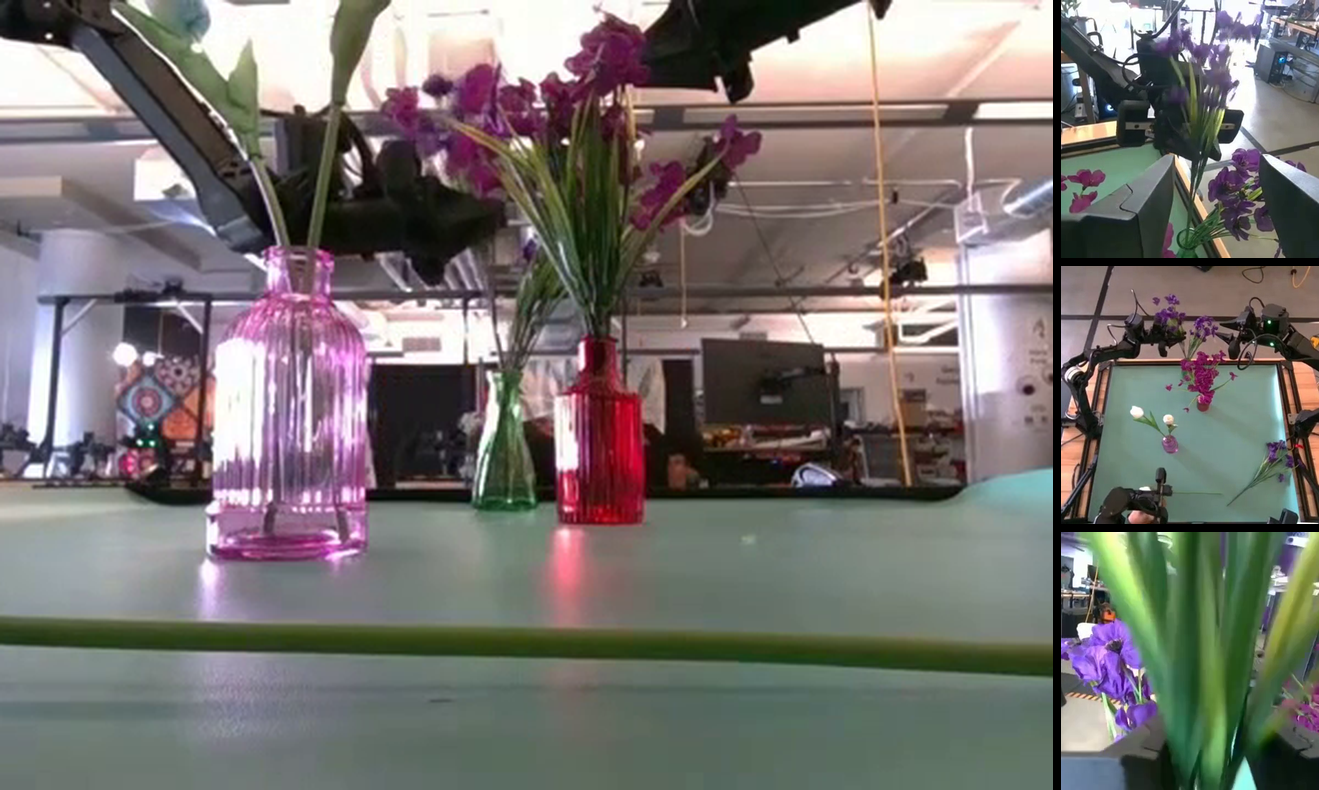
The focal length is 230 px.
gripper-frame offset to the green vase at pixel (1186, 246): 3.3 cm to the left; 24.2 cm down; 17.2 cm forward
